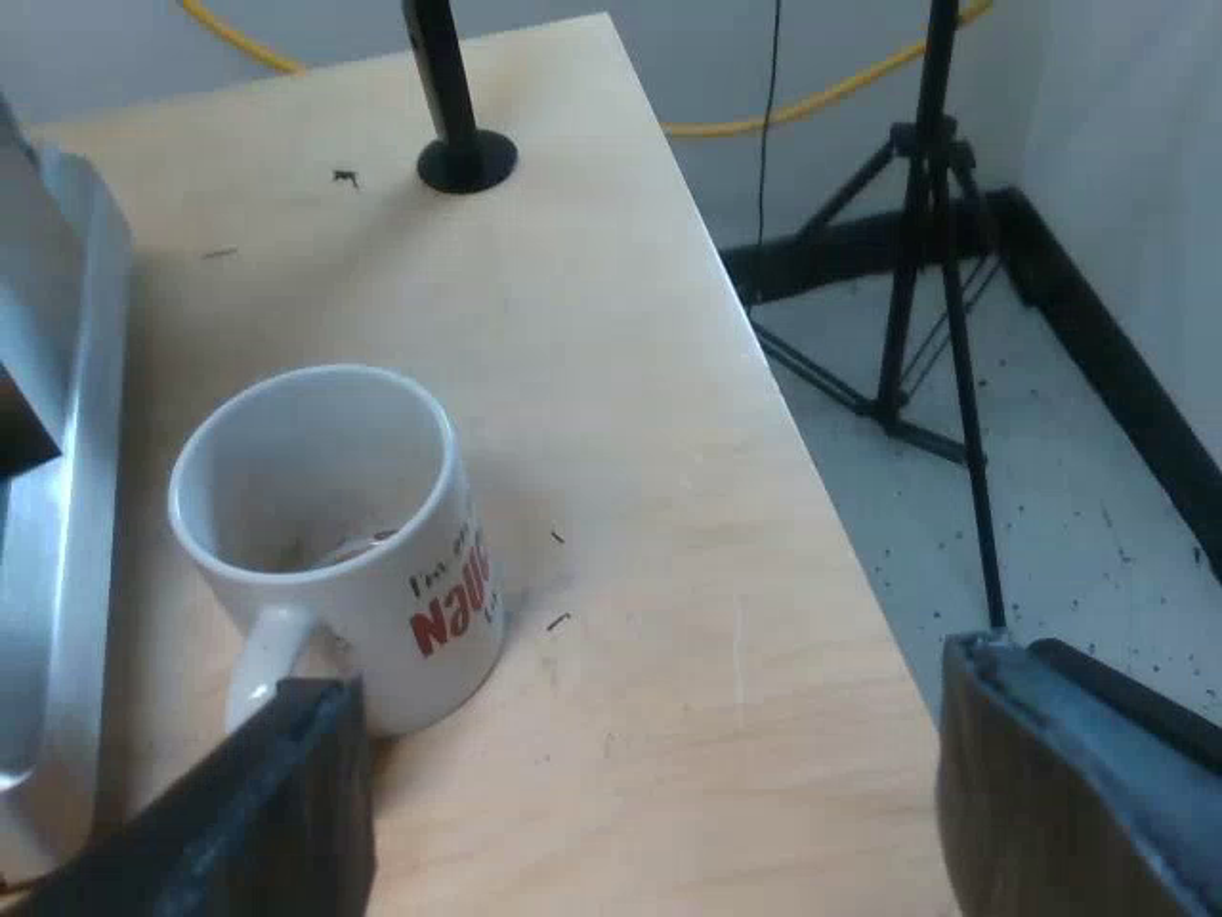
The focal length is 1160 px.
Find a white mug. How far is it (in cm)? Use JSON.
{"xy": [325, 514], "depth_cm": 39.8}
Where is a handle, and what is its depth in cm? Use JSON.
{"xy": [281, 631], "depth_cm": 31.3}
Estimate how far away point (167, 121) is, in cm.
61.5
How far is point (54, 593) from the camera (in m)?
0.366
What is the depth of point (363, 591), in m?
0.318
